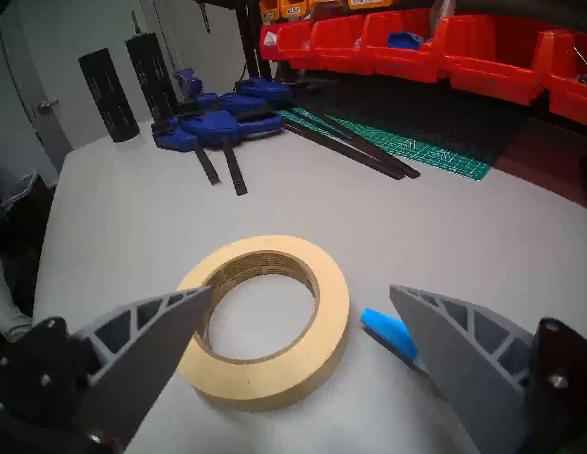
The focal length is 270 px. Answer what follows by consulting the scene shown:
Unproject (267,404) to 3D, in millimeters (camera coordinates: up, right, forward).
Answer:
(-89, -13, 126)

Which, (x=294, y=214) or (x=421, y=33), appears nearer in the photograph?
(x=294, y=214)

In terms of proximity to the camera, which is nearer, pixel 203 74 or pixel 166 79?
pixel 166 79

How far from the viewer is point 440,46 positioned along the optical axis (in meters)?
0.228

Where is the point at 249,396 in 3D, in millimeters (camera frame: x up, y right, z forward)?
(-81, -21, 120)

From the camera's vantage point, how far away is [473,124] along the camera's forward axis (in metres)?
0.362

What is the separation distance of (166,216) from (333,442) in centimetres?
27.0

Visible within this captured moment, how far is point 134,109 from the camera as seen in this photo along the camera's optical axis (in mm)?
1838

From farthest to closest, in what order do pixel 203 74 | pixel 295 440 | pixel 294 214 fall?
1. pixel 203 74
2. pixel 294 214
3. pixel 295 440

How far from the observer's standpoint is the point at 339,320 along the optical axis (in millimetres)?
142

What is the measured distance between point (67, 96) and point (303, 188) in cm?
216.4

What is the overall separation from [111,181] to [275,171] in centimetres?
27.7

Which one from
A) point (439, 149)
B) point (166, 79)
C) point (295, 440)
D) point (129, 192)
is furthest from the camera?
point (166, 79)

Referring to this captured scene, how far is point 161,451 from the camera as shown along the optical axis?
12.1 cm

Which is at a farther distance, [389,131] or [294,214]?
[389,131]

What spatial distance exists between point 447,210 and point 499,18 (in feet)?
0.909

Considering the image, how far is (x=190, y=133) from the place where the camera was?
42.9 cm

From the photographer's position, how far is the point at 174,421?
0.134 metres

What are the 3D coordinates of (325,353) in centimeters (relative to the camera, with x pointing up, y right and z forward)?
(-6.4, 1.6, 13.0)

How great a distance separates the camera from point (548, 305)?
0.145m

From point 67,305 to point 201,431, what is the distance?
0.179 metres

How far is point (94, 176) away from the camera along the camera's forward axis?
1.414 ft

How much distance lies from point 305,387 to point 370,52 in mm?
350
